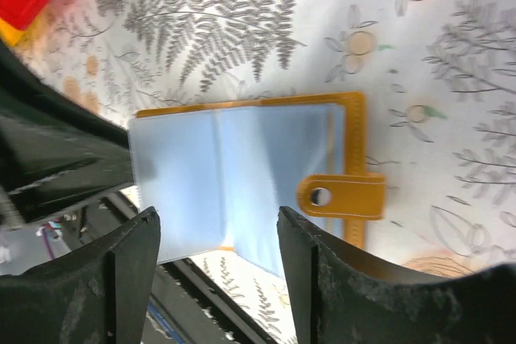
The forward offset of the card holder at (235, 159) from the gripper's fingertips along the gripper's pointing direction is 5.1 cm.
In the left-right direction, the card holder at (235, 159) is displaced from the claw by 1.0 cm right.
